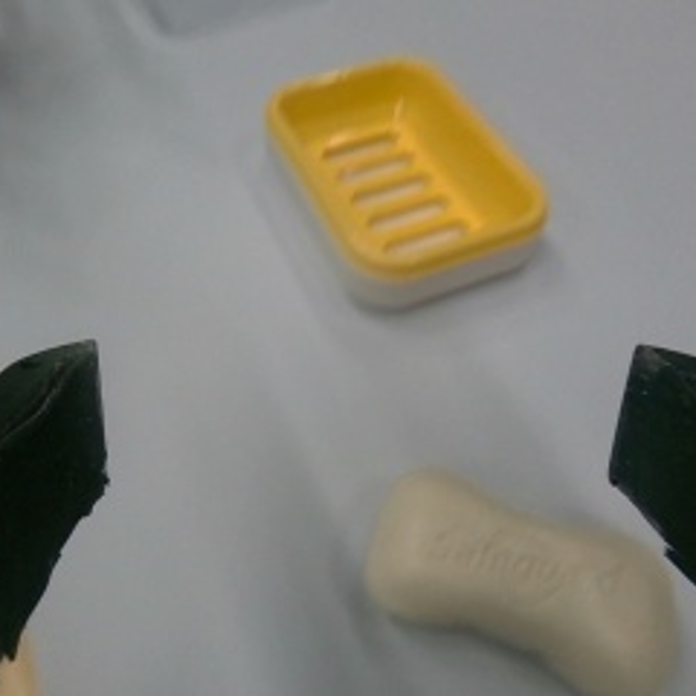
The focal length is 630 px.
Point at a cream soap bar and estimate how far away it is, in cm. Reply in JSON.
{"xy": [523, 578], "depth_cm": 18.9}
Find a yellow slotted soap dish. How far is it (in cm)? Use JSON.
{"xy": [407, 175], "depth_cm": 31.4}
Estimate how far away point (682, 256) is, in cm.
30.0
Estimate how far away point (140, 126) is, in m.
0.352
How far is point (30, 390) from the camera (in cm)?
7.7
